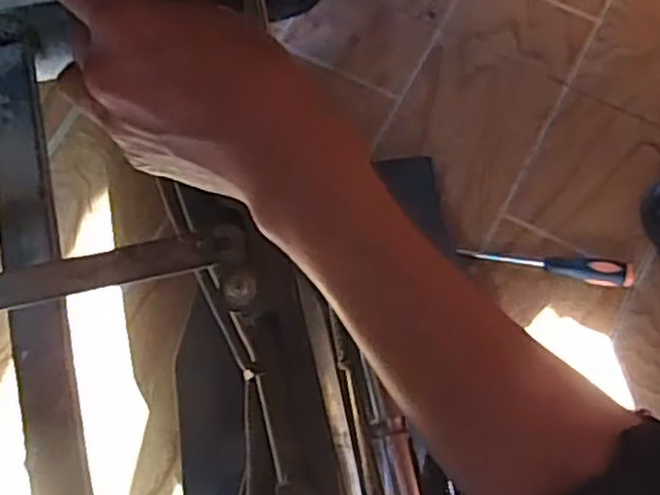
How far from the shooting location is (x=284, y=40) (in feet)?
2.645

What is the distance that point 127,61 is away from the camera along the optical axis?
1.017 feet

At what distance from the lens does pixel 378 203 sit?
30.2 cm

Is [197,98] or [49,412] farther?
[49,412]

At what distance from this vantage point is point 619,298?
0.679 metres

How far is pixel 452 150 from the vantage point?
0.752 metres

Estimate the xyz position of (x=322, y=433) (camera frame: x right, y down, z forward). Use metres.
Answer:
(-0.003, 0.095, 0.358)

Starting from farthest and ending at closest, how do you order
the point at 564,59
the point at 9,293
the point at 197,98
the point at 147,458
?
1. the point at 564,59
2. the point at 147,458
3. the point at 9,293
4. the point at 197,98

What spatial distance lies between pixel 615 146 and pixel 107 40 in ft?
1.874

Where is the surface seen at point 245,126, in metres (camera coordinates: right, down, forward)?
(-0.033, -0.049, 0.302)

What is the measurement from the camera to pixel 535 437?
262mm

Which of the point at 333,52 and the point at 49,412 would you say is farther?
the point at 333,52

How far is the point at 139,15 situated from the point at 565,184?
52.6 cm

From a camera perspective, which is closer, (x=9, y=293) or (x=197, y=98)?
(x=197, y=98)

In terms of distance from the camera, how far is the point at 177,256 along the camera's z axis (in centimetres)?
37.1

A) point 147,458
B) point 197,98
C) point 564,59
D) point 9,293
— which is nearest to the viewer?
point 197,98

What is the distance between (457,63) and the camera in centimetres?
78.9

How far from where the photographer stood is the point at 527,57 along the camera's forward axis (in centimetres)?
78.7

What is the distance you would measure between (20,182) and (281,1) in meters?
0.400

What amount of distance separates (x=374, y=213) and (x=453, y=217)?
44.3 centimetres

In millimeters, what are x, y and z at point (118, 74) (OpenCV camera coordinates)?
(-86, -70, 312)

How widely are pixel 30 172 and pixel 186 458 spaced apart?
1.081 ft

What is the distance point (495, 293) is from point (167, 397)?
0.338 metres
